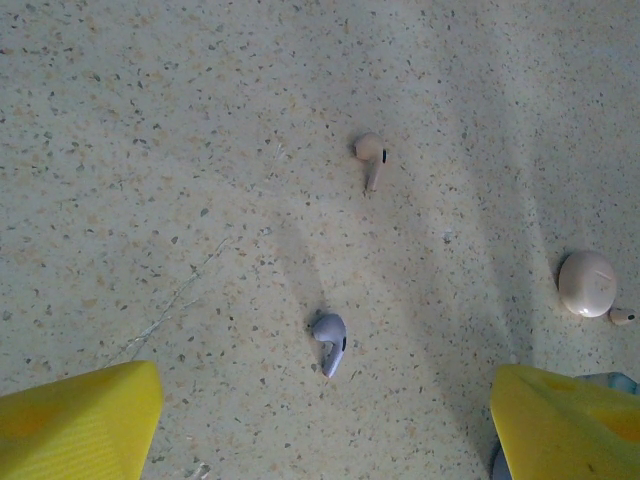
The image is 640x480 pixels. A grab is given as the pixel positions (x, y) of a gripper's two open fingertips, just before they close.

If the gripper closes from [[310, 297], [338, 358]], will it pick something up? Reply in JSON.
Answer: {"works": false, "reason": "finger_hits_object"}

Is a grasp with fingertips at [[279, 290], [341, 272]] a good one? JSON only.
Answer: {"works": false, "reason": "misses"}

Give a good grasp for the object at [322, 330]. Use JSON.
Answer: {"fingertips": [[293, 354], [357, 337]]}

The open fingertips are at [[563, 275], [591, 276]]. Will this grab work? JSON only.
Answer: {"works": false, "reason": "too_narrow"}

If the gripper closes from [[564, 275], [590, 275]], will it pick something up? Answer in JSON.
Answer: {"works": false, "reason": "too_narrow"}

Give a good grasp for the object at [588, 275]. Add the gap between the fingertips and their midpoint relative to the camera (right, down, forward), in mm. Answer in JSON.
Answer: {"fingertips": [[577, 237], [578, 330]], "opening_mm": 71, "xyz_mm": [197, 34, 295]}

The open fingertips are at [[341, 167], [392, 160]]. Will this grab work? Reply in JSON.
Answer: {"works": true}

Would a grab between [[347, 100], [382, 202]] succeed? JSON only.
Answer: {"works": false, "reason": "slips"}

